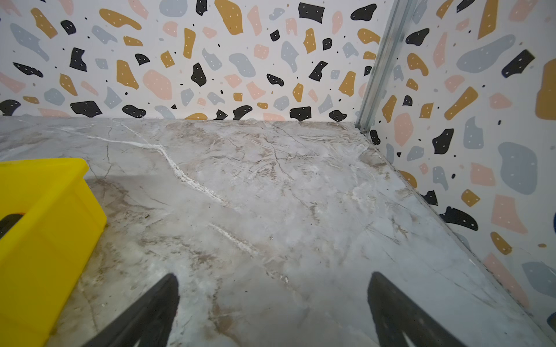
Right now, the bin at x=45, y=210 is 0.175 m from the gripper tips.
